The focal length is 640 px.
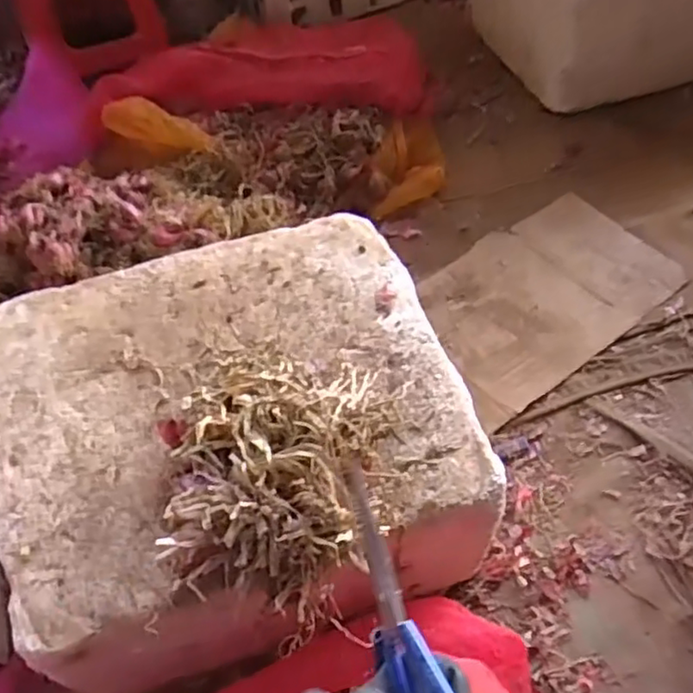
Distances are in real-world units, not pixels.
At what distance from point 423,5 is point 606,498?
1425 millimetres

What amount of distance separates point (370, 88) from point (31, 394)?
924mm

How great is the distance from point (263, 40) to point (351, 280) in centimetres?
97.3

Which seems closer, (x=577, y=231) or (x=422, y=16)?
(x=577, y=231)

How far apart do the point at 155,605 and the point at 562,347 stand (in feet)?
2.461

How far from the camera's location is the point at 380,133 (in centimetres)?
125.3

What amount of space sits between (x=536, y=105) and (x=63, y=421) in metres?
1.232

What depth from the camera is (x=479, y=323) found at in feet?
3.449

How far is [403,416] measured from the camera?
59.8cm

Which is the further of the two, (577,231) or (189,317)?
(577,231)

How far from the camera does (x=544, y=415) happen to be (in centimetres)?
93.4

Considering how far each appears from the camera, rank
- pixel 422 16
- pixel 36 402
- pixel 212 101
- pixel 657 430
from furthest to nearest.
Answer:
pixel 422 16, pixel 212 101, pixel 657 430, pixel 36 402

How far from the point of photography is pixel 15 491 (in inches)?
22.70

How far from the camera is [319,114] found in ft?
4.133

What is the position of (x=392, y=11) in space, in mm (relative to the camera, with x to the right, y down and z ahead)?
(125, -869, 1745)

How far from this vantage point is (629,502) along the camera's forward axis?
0.838 meters

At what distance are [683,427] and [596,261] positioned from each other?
0.345 meters

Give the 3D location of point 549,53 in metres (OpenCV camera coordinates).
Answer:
(0.422, -0.599, 1.353)

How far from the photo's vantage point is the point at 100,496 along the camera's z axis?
56.8 cm

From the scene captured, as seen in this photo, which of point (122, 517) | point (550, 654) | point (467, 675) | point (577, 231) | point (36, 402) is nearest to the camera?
point (467, 675)

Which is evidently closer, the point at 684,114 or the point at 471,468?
the point at 471,468

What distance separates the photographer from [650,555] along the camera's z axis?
2.635 ft

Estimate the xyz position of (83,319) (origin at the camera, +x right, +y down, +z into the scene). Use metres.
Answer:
(-0.275, -0.026, 0.684)
